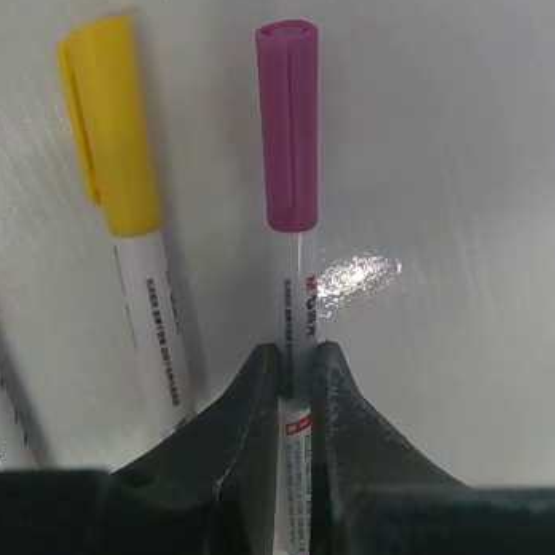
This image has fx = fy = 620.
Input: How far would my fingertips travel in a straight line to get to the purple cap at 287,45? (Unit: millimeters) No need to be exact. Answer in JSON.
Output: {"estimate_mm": 71}
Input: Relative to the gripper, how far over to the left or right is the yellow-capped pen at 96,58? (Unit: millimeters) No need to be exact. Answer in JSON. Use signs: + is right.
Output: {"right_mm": -35}
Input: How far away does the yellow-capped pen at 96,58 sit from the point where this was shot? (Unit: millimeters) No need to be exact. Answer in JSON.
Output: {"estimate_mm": 114}
